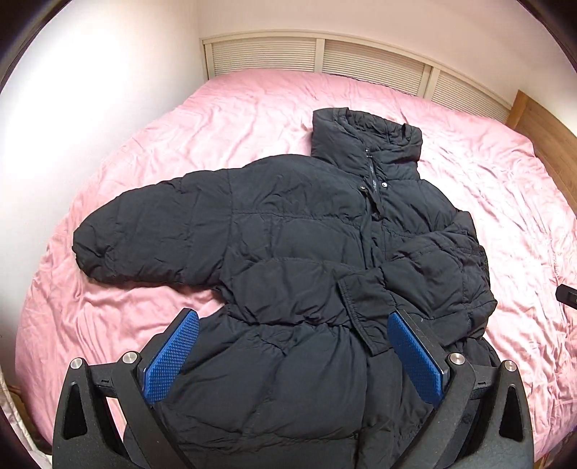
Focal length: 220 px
the surface at (449, 235) depth from viewpoint ... 31.3 centimetres
farther of the surface at (355, 231) and the surface at (272, 369) ... the surface at (355, 231)
distance between the surface at (355, 231) and the surface at (272, 369) ... 24.9 centimetres
the surface at (458, 179) distance from lens ... 51.2 centimetres
estimated depth of the surface at (352, 280) ... 28.4 centimetres
the surface at (136, 286) → the surface at (449, 235) length ... 53.4 centimetres
viewer distance to the surface at (335, 313) ... 26.9 centimetres
